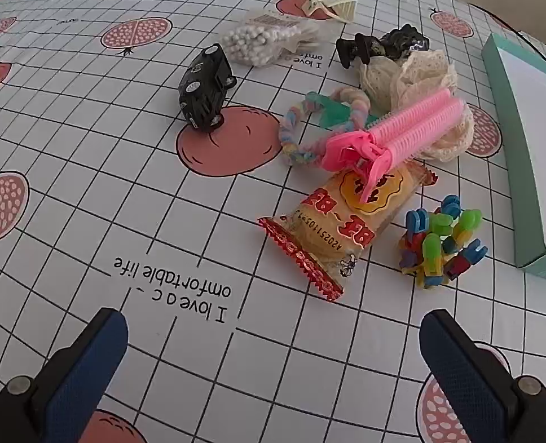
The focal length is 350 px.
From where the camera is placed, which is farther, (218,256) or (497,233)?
(497,233)

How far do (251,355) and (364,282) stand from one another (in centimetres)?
7.1

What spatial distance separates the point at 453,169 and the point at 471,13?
358mm

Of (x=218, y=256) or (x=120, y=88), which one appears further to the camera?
(x=120, y=88)

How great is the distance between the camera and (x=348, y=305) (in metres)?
0.17

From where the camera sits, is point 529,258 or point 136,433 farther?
point 529,258

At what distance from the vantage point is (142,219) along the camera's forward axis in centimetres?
18.8

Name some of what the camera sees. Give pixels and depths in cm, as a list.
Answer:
- teal tray (522, 164): 21.0 cm
- snack packet (341, 220): 16.9 cm
- pink roller clip (397, 141): 16.6 cm
- black toy car (208, 88): 21.4 cm
- cream clip (333, 0): 29.2 cm

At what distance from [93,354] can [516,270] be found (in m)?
0.24

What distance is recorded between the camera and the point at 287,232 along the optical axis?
0.18 meters

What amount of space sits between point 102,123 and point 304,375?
0.693ft

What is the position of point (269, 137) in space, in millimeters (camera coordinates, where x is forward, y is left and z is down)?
(225, 2, -55)

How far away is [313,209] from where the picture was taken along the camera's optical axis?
17.1 cm

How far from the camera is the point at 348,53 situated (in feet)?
0.83

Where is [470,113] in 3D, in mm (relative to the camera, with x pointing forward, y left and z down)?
(219, -147, -79)

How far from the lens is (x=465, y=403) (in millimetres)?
75

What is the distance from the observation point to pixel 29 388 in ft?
0.20

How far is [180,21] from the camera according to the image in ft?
0.97
